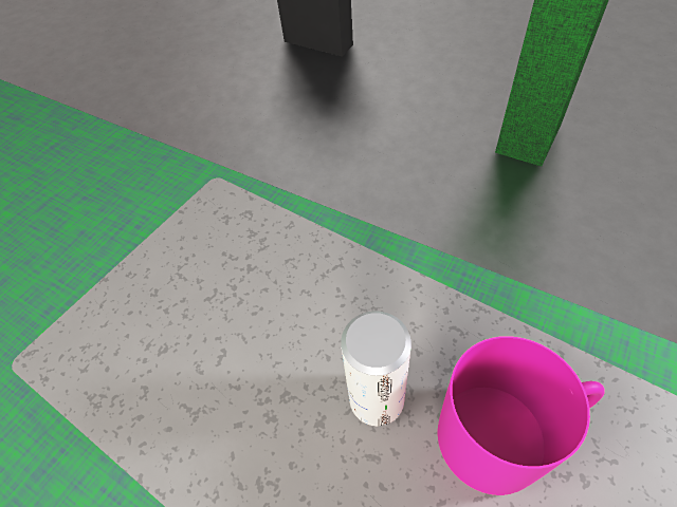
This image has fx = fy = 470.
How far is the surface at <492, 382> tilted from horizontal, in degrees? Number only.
88
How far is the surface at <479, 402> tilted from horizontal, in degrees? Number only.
0
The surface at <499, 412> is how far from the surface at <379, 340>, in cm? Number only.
17.1
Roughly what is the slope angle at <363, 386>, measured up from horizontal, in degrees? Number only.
90
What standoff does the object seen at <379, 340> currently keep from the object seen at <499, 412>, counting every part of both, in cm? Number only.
3.3
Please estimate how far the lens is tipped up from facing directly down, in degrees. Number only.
37
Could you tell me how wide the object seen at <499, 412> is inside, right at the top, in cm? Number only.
9.5
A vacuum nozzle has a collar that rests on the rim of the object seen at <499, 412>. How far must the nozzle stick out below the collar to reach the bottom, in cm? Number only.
10.5
